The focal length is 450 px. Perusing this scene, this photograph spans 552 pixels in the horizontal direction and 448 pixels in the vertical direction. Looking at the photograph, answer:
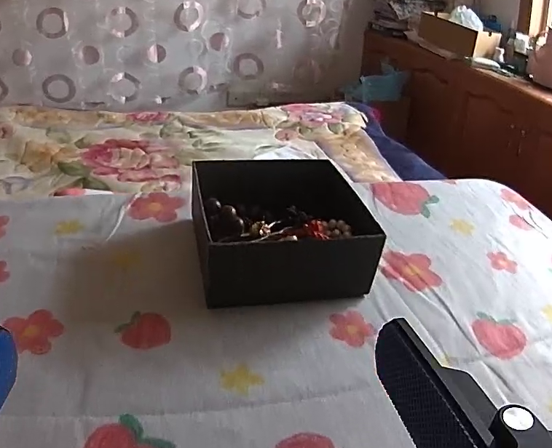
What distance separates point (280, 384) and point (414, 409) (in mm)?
181

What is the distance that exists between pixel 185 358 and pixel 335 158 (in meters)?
1.05

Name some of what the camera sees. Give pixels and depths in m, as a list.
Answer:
- floral quilt [140,141]: 1.242 m
- black open box [288,265]: 0.308 m
- strawberry-print blanket [198,404]: 0.244 m

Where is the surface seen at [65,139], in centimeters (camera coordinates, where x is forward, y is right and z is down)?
(117.1, -60.2, -24.4)

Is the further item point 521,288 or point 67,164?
point 67,164

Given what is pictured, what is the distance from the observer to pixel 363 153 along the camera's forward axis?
1.29 m

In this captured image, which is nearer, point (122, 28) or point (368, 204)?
point (368, 204)

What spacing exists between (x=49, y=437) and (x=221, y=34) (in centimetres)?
210.5

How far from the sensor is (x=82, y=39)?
70.88 inches

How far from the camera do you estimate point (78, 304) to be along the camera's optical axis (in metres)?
0.30

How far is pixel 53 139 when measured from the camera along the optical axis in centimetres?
114.9

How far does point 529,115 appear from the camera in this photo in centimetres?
140.0

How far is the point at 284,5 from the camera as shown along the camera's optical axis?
203.3cm

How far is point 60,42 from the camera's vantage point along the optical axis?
1768mm

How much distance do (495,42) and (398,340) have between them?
202.7 centimetres

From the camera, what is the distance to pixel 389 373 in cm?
11.2

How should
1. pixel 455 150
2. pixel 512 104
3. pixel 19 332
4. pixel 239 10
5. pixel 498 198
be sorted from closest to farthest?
1. pixel 19 332
2. pixel 498 198
3. pixel 512 104
4. pixel 455 150
5. pixel 239 10

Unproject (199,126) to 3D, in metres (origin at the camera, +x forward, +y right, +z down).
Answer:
(1.368, -0.237, -0.307)
